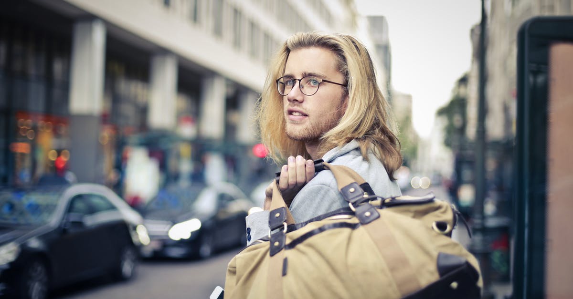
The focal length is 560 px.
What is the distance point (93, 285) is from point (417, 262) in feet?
29.9

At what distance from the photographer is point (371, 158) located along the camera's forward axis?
1.89 m

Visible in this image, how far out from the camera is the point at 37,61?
21.6 metres

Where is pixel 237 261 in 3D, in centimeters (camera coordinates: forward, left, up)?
(159, 14, -32)

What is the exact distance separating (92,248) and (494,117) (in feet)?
112

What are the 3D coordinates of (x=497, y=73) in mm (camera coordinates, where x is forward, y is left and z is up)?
(34281, -12913, 4650)

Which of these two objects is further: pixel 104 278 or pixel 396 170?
pixel 104 278

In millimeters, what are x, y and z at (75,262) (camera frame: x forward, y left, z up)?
(8406, 3166, -1700)

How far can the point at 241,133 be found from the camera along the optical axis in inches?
1471

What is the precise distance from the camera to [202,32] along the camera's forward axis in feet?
88.6

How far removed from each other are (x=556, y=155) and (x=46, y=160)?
22162 millimetres

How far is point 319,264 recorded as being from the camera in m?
1.43

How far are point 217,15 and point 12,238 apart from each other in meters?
23.4

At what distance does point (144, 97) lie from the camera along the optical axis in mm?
29547

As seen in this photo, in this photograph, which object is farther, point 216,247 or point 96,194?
point 216,247

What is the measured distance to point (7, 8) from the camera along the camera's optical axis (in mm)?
18734

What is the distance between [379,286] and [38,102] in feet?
74.2

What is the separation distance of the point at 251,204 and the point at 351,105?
14826 millimetres

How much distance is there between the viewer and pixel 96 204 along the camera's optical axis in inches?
376

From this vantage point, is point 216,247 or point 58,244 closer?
point 58,244

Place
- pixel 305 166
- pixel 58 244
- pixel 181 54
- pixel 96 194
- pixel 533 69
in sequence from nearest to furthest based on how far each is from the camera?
pixel 305 166 → pixel 533 69 → pixel 58 244 → pixel 96 194 → pixel 181 54

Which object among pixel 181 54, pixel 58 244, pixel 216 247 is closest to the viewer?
pixel 58 244

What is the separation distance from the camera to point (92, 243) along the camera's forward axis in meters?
8.95
